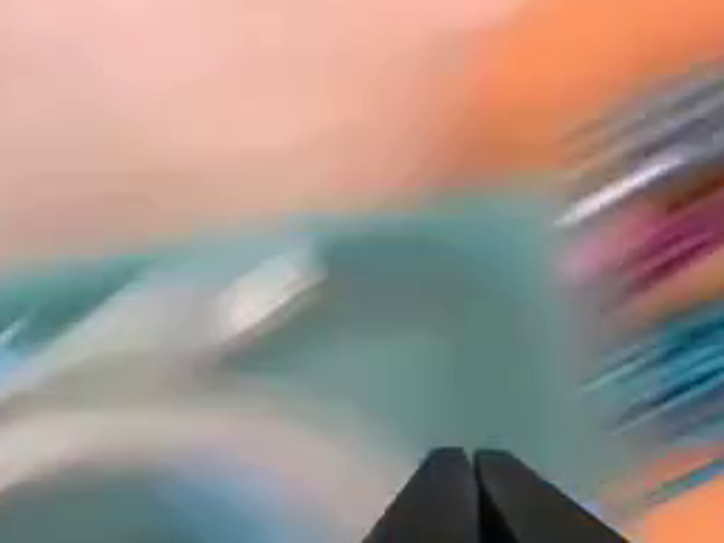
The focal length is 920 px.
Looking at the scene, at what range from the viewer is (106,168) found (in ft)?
0.66

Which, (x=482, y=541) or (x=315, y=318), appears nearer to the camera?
(x=482, y=541)

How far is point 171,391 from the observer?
20.9 cm

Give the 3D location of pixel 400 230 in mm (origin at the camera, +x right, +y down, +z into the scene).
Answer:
(9, -9, 215)

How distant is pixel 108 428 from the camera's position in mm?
207

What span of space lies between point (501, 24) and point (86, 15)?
0.09 m

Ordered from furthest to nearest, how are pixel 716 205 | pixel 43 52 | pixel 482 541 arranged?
pixel 716 205 → pixel 43 52 → pixel 482 541

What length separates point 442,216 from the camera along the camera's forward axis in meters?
0.22

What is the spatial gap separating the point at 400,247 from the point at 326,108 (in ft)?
0.12

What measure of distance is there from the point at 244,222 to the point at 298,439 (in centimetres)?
5.3

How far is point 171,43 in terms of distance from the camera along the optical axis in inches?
7.90

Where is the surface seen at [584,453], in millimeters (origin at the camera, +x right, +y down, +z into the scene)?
(57, 47, 233)

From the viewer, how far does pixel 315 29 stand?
206mm

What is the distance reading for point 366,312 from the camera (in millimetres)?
215

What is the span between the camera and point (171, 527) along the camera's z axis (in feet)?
0.70

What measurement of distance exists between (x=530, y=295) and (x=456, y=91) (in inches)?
2.04

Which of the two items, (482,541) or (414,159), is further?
(414,159)

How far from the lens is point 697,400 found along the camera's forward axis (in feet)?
0.78

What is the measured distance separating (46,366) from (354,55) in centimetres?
9.8

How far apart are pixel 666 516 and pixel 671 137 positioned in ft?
0.33

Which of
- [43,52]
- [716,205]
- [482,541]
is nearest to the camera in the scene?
[482,541]

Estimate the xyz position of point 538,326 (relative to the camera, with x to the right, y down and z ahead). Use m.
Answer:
(0.044, 0.014, 0.225)
